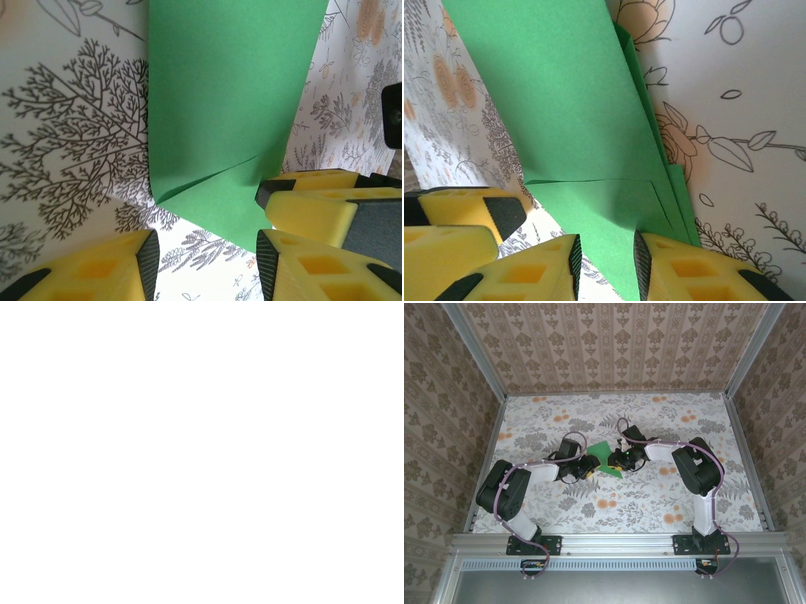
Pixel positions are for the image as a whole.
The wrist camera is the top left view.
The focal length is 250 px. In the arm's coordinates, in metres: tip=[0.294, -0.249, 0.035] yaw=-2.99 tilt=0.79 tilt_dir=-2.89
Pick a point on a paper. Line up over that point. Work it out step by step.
Paper: pixel (219, 106)
Where the gripper would land: (174, 217)
Offset right in the picture ~ 0.025 m
Offset up in the picture ~ 0.046 m
Picture right, in the arm's axes = (cos(yaw), sin(yaw)) = (cos(-2.99), sin(-2.99)) = (-0.989, -0.151)
Picture up, in the arm's axes = (-sin(yaw), cos(yaw)) = (0.151, -0.989)
Move = offset right * picture right + offset up * picture up = 0.025 * (-0.989, -0.151) + 0.046 * (0.151, -0.989) = (-0.018, -0.049) m
Goal = tip + move = (0.294, -0.249) + (-0.018, -0.049) = (0.276, -0.298) m
Length of the move = sqrt((-0.018)**2 + (-0.049)**2) = 0.052 m
Lined up already (within 0.02 m)? 0.052 >= 0.02, so no
